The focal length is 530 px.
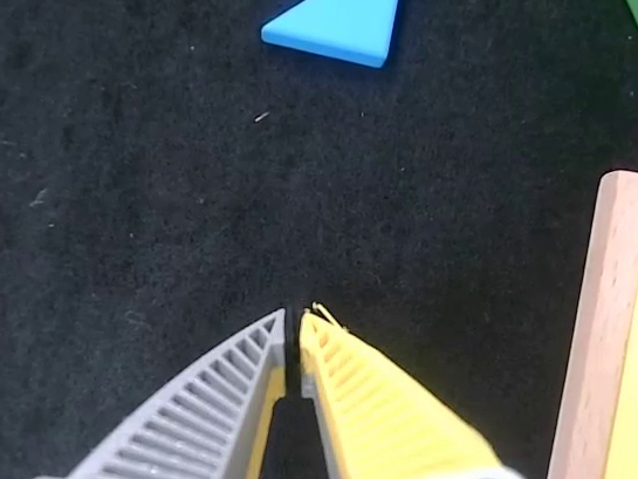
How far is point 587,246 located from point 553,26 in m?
0.062

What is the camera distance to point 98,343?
13.8 centimetres

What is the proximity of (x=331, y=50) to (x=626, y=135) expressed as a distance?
85 millimetres

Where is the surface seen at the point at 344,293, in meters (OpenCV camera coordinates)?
(0.007, 0.014, 0.142)

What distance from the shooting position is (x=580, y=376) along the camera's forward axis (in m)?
0.138

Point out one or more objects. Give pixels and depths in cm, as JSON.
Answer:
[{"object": "light blue triangle", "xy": [340, 19], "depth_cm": 14.0}]

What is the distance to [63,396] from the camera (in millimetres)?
137

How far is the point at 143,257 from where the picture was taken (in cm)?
14.0

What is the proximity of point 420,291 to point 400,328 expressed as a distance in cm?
1.1

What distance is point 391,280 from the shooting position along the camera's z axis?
14.3 cm

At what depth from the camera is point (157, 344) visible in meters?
0.138

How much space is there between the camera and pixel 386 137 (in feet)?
0.476

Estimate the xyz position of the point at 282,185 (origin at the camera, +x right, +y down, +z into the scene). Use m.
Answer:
(-0.010, -0.014, 0.143)

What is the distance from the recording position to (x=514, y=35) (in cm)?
14.8

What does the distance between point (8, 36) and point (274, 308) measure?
0.100 metres
